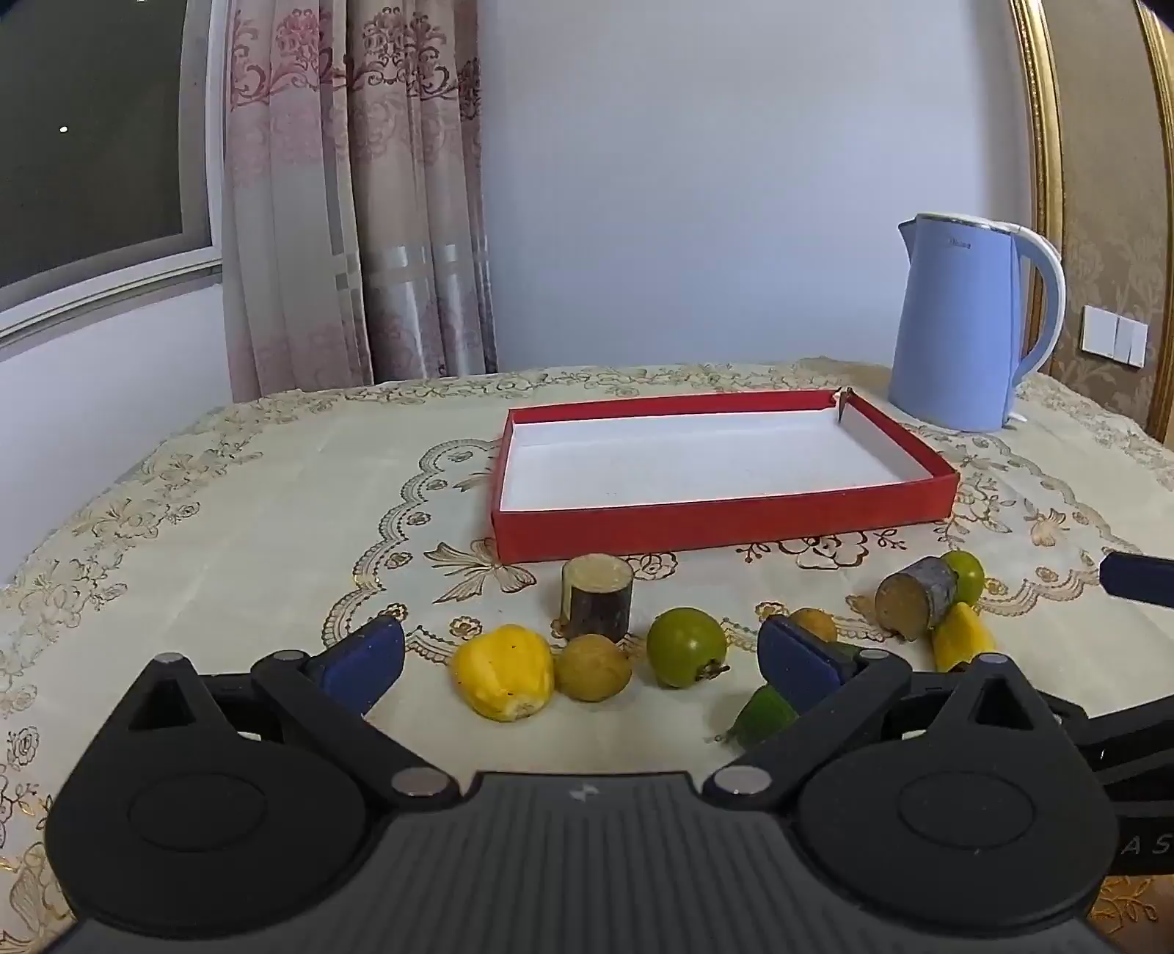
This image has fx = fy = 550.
**Suppose the upright wooden stub got nudged directly toward the light blue kettle. Would it move to the right or left in the image?**
right

**If the camera moved only as far as the light blue kettle is away, would it still fall short of the upright wooden stub?**
no

**If this scene were split into depth-ordered layers for compositing, would the layer for the green round fruit at column 687, row 646 sit below the layer for the light blue kettle?**
no

**A curtain drawn across the picture starting from the right side would cover which first, the light blue kettle or the upright wooden stub?**
the light blue kettle

